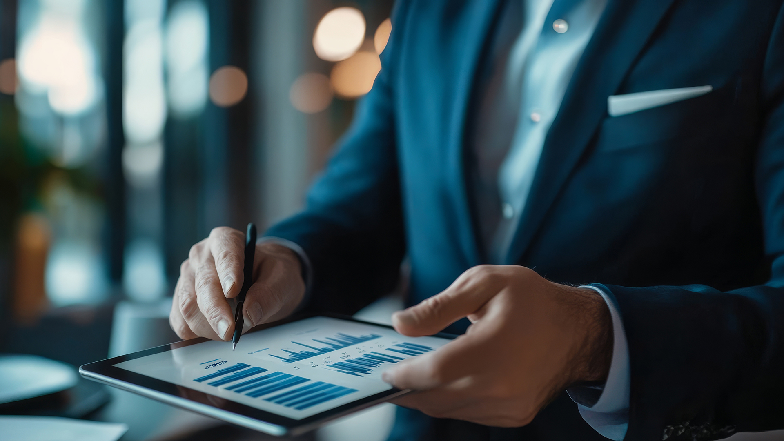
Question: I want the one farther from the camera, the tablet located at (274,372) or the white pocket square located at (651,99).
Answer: white pocket square

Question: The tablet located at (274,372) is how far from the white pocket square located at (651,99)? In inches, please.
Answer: 15

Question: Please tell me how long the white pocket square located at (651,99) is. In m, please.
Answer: 0.09

